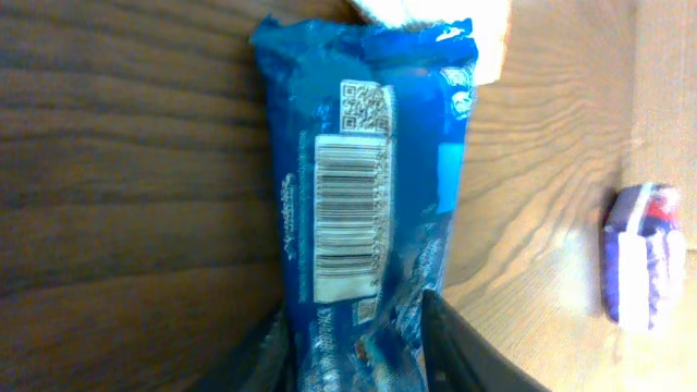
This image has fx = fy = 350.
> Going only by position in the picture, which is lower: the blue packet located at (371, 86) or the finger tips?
In the picture, the finger tips appear lower than the blue packet located at (371, 86).
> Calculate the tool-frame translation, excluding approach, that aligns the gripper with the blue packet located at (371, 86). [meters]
The alignment correction needed for the blue packet located at (371, 86) in the gripper's frame is 0.006 m to the right and 0.060 m up.
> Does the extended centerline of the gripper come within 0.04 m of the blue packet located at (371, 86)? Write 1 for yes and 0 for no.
0
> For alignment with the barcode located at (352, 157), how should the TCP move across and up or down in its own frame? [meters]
Correction is 0.002 m to the right and 0.047 m up.
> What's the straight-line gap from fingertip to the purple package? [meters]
Estimated at 0.416 m.
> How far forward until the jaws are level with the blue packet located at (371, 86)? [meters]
Still 0.008 m.
